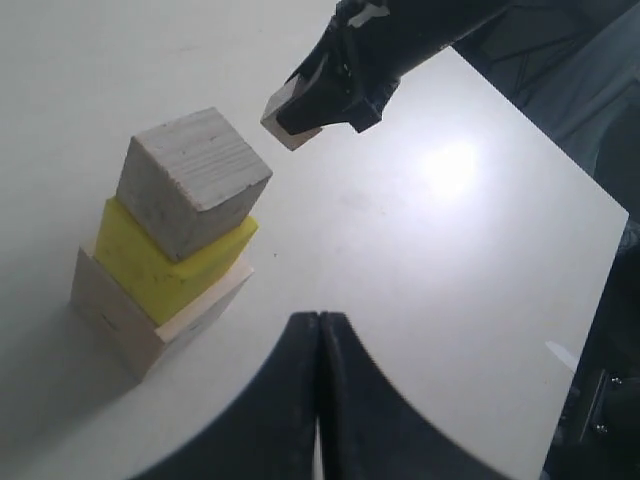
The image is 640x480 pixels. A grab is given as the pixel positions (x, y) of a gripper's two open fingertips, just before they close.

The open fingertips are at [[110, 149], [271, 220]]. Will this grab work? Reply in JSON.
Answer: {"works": true}

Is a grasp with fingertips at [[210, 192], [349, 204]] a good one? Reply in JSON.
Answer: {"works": false, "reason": "finger_hits_object"}

